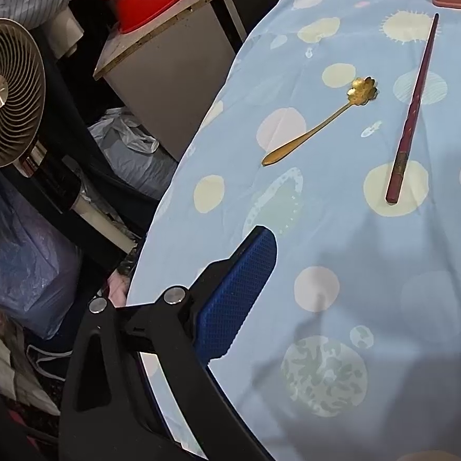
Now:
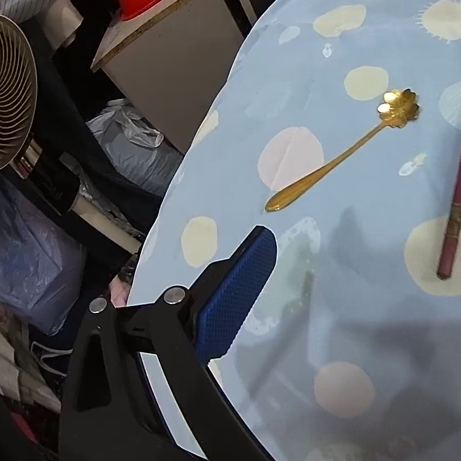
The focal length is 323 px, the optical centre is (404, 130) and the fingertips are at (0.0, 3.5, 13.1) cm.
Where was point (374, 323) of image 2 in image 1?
[341, 237]
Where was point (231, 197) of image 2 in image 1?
[236, 158]
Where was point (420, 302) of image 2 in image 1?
[375, 221]
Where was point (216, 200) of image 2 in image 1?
[224, 161]
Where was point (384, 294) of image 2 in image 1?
[349, 217]
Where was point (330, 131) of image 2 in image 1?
[311, 109]
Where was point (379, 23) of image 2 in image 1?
[350, 31]
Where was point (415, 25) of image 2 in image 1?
[378, 32]
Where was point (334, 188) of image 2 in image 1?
[313, 148]
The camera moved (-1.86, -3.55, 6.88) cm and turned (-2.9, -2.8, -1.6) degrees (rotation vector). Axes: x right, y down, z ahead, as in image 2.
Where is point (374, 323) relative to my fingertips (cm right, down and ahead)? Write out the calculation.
Match in image 1: (341, 237)
Lens distortion: too large to triangulate
Depth by eye: about 13.6 cm
Right of the camera: about -1.5 cm
Down from the camera: about 9.3 cm
From the fingertips = (right, down, depth) - fingertips = (-1.5, 9.3, 13.6) - (0.0, 3.5, 13.1) = (-1.5, 5.8, 0.5) cm
Is that point where the fingertips would close? no
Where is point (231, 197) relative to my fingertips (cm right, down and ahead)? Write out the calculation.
Match in image 1: (236, 158)
Lens distortion: too large to triangulate
Depth by eye: about 18.6 cm
Right of the camera: about -11.3 cm
Down from the camera: about 4.4 cm
From the fingertips = (right, down, depth) - fingertips = (-11.3, 4.4, 18.6) - (0.0, 3.5, 13.1) = (-11.3, 0.9, 5.5) cm
Is that point where the fingertips would close? no
